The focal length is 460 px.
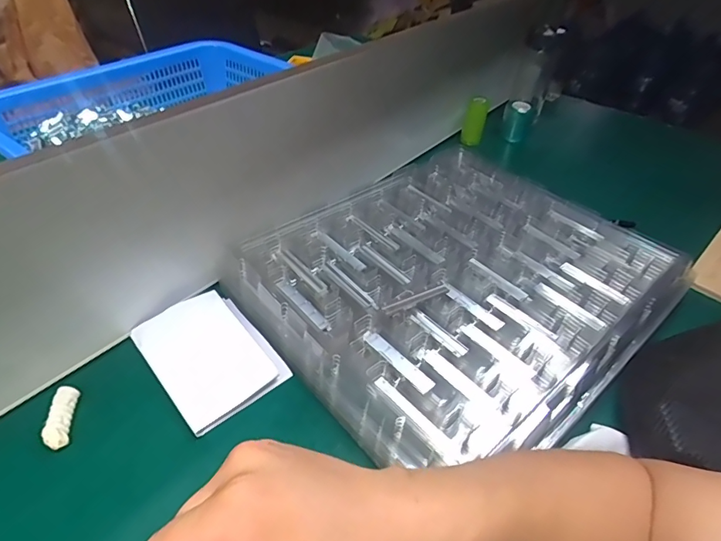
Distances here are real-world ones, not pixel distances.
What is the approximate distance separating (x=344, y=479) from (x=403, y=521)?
31mm

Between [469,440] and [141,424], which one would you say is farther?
[141,424]

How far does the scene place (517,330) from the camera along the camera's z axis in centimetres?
48.5

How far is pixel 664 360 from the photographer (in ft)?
1.597

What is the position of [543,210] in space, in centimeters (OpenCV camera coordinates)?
(25.6, -8.4, 64.7)

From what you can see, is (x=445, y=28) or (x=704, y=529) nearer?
(x=704, y=529)

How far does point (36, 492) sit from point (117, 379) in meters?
0.113

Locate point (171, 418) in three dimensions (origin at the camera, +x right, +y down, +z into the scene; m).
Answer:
(-0.181, 0.141, 0.441)

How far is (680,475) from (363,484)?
0.241 meters

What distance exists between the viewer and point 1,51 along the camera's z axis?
177.2 centimetres

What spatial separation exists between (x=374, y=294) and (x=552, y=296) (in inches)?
7.95

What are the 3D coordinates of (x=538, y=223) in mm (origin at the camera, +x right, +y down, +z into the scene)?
(242, -64, 626)

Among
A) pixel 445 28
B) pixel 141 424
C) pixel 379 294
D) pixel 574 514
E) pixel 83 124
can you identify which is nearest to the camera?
pixel 574 514

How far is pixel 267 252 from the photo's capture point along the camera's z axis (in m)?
0.568

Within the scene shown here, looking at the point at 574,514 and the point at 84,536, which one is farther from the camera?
the point at 84,536

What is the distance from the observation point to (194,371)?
47.8cm

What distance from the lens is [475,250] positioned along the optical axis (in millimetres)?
574

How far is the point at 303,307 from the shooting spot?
48.8 centimetres

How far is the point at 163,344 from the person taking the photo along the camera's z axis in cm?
50.1

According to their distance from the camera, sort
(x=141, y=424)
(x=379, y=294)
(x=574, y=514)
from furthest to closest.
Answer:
(x=379, y=294) > (x=141, y=424) > (x=574, y=514)

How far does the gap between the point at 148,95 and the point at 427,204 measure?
56.9cm

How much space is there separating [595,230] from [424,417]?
0.374m

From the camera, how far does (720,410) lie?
42.9 cm
